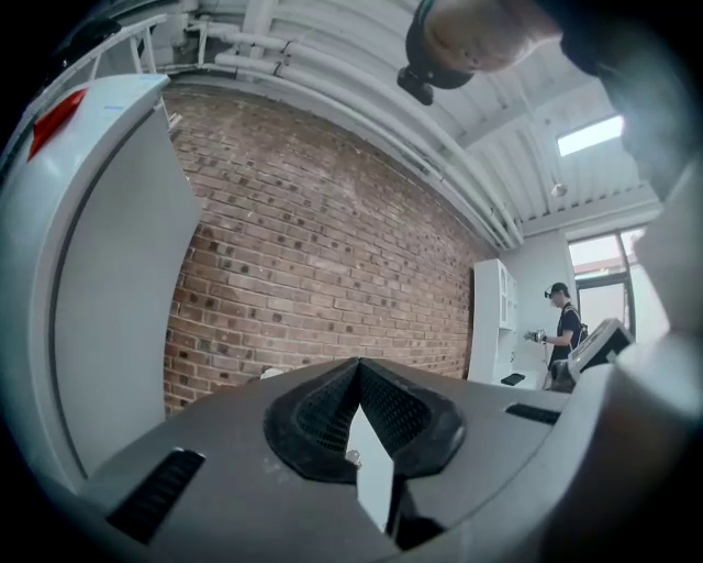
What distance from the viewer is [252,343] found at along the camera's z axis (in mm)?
594

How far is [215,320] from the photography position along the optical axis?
53.8 cm

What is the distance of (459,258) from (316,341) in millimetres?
1476

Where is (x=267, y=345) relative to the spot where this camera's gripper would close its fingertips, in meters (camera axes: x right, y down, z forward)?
(-0.370, 0.228, 0.512)

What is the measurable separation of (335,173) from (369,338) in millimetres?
977

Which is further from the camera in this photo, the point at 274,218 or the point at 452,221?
the point at 452,221

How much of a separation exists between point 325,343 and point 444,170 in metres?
1.612

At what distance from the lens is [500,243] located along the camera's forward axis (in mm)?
1961

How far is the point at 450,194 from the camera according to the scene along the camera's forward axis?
4.794ft

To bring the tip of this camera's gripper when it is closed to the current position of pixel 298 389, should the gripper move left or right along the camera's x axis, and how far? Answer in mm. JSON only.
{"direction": "left", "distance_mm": 35}

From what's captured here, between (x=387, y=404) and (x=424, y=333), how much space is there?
1145mm

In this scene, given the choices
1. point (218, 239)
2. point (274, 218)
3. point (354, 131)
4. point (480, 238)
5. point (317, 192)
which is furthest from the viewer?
point (480, 238)

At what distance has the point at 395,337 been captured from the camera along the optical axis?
0.947m

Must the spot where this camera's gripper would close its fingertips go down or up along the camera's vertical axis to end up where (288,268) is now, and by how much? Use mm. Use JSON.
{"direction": "up", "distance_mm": 98}

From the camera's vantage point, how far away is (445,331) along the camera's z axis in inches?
47.05

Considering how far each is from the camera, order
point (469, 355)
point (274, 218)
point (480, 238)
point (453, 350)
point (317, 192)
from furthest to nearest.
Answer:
1. point (480, 238)
2. point (469, 355)
3. point (453, 350)
4. point (317, 192)
5. point (274, 218)

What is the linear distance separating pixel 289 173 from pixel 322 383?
3.199 ft

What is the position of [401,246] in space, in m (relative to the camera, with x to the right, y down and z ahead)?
(0.314, -0.212, 1.064)

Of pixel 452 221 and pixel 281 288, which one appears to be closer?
pixel 281 288

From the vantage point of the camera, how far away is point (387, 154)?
3.821 feet

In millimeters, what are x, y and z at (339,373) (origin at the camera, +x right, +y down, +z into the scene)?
(-8, 56, 90)

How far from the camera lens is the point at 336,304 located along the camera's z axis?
798 millimetres

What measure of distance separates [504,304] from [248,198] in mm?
2131

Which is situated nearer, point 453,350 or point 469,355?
point 453,350

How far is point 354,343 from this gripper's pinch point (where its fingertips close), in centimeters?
75.6

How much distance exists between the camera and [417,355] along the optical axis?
3.341 ft

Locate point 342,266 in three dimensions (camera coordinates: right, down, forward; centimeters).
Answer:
(-6.0, -6.2, 83.9)
